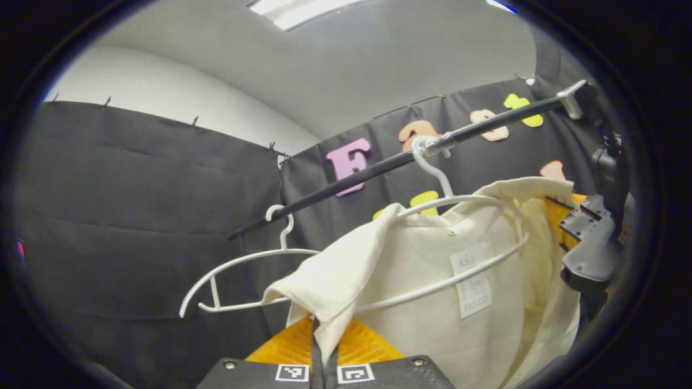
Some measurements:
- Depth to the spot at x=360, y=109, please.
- Roughly 218.9 centimetres.
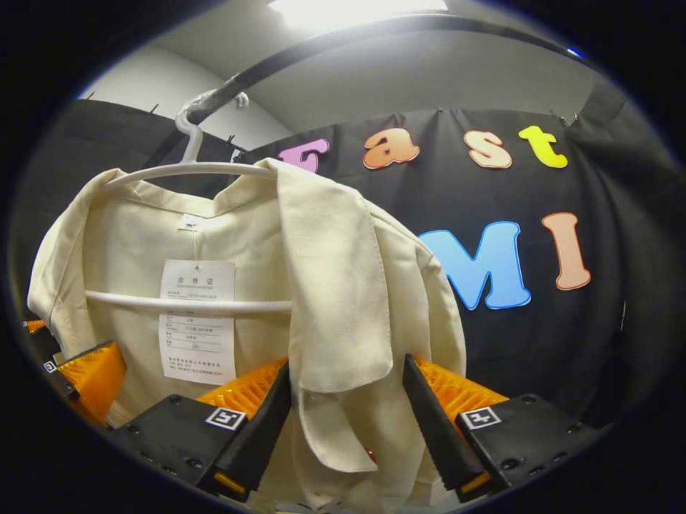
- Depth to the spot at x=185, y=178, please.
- Roughly 81.3 centimetres.
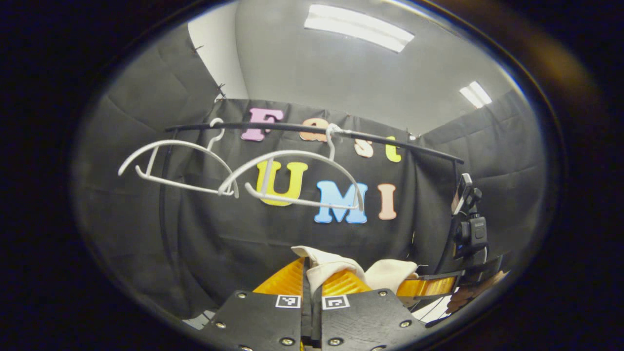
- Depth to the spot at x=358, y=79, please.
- Roughly 163.6 centimetres.
